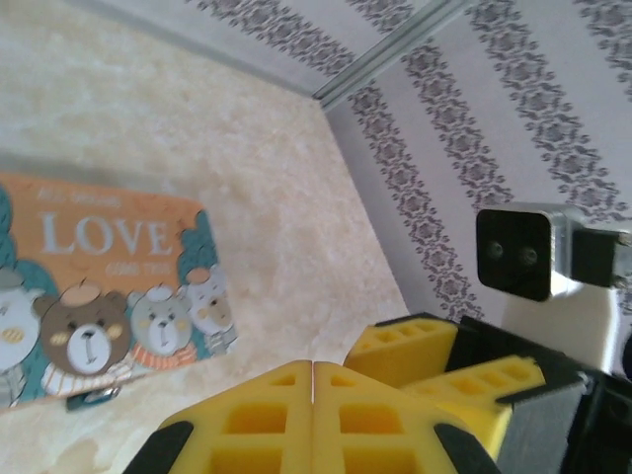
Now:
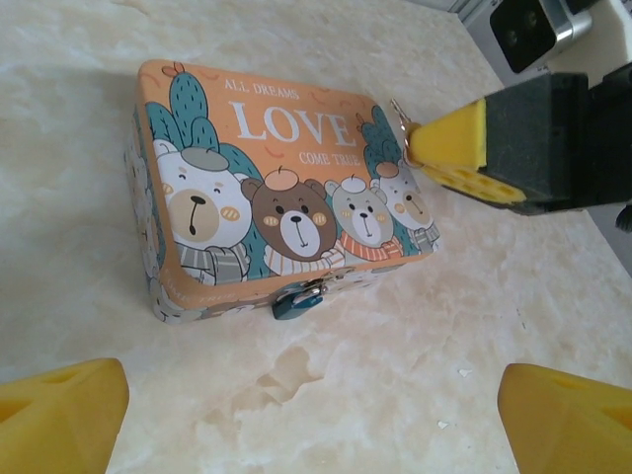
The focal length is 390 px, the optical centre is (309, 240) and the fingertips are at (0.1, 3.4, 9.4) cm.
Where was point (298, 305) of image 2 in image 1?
[90, 403]
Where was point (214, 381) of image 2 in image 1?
out of view
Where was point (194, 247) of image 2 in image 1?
out of view
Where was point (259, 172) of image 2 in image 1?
[56, 288]
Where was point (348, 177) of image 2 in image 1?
[154, 286]
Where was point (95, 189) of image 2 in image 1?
out of view
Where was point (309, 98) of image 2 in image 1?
[132, 205]
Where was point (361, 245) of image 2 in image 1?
[153, 355]
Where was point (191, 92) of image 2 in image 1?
out of view
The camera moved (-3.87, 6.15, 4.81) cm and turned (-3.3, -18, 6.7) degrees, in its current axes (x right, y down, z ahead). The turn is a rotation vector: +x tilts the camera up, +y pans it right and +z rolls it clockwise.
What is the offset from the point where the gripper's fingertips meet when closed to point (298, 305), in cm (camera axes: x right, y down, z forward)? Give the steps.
Match in image 1: (90, 403)
Lens distortion: small
With the camera's turn undone = (90, 403) rotated by (3.3, 18, -6.7) degrees = (250, 376)
Parallax in y = 376 - 305 = 71 px
Pixels from centre = 376 - 240 = 136 px
Depth = (focal length × move down - pixels from centre × move ahead) / parallax = (390 × 6.15 - 136 × 4.81) / 71 = (2398.5 - 654.16) / 71 = 1744.34 / 71 = 24.6 cm
Right of the camera = (x - centre x) × depth / focal length = (298 - 309) × 24.6 / 390 = -0.7 cm
Down from the camera = (y - centre y) × depth / focal length = (305 - 240) × 24.6 / 390 = 4.1 cm
Offset = (right, down, depth) - fingertips = (-0.7, 4.1, 24.6) - (0.1, 3.4, 9.4) = (-0.8, 0.7, 15.2) cm
Between the fingers? no
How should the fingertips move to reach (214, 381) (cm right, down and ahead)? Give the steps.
Match in image 1: out of view, so can't triangulate
Depth by eye ≈ 21.9 cm
Right of the camera = (x - centre x) × depth / focal length = (214 - 309) × 21.9 / 390 = -5.3 cm
Down from the camera = (y - centre y) × depth / focal length = (381 - 240) × 21.9 / 390 = 7.9 cm
Offset = (right, down, depth) - fingertips = (-5.3, 7.9, 21.9) - (0.1, 3.4, 9.4) = (-5.4, 4.5, 12.5) cm
Between the fingers? no
